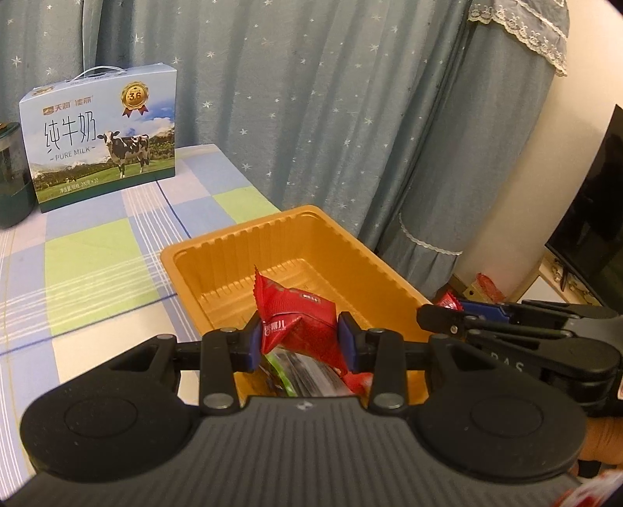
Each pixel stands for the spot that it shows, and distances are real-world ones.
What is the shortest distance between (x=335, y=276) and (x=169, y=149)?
36.2 cm

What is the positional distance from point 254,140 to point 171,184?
37.8cm

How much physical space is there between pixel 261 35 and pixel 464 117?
30.10 inches

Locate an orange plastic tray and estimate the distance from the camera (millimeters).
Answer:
(273, 234), 356 millimeters

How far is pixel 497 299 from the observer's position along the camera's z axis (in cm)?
125.1

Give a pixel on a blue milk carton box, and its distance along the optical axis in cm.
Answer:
[99,137], 35.9 cm

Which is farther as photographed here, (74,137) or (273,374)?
(74,137)

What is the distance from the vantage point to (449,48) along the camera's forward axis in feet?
2.85

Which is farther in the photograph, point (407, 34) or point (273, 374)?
point (407, 34)

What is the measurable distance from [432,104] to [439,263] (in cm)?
71.5

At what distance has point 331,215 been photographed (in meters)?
1.22

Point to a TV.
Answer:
(592, 218)

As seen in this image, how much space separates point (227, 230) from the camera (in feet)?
1.04

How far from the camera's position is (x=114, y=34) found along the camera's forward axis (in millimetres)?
407

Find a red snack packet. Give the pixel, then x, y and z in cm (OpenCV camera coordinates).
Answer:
(296, 312), at (-0.4, 3.1, 13.8)

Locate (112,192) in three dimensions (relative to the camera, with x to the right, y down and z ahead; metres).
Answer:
(-0.339, -0.097, 0.428)

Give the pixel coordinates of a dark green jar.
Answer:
[12,176]

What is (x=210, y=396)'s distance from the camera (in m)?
0.06

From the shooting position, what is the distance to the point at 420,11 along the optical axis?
0.68 m

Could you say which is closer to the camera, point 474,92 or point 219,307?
point 219,307

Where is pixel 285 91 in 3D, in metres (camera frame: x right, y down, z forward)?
(-0.052, -0.432, 0.728)

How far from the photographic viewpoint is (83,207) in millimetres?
383
